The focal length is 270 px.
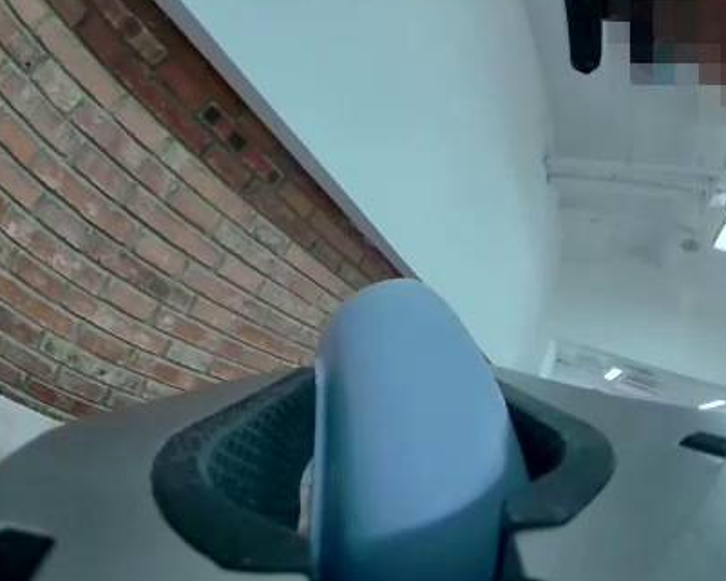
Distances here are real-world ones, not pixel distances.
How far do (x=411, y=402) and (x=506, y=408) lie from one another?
0.117 ft

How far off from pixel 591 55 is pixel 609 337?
11.699 feet

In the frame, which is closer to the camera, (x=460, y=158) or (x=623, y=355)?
(x=460, y=158)

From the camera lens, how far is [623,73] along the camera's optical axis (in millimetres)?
918

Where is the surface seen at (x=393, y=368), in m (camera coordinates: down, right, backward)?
(0.029, 0.011, -0.100)

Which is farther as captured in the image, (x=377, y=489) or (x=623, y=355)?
(x=623, y=355)

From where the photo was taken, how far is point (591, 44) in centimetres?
12.6

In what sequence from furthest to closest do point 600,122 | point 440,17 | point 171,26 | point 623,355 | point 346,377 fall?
point 623,355, point 600,122, point 440,17, point 171,26, point 346,377

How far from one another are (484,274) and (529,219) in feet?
2.431

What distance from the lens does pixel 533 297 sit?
2.235m

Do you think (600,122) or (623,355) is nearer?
(600,122)

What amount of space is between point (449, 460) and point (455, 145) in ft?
3.365

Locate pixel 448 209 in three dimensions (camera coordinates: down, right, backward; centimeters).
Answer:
(-29.6, 31.4, -94.2)

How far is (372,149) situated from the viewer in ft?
2.103

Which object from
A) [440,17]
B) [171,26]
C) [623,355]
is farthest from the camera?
[623,355]

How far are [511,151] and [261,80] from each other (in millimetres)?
1315

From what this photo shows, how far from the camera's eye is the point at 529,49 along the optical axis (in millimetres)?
1107

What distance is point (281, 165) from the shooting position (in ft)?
2.149

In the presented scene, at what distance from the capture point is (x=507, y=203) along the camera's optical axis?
1314mm

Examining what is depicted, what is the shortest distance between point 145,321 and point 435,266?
902mm

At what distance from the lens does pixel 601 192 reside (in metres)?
1.766

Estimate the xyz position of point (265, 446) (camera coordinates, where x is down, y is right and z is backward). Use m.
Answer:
(0.055, -0.034, -0.091)

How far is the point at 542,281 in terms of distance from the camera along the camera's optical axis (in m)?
2.372
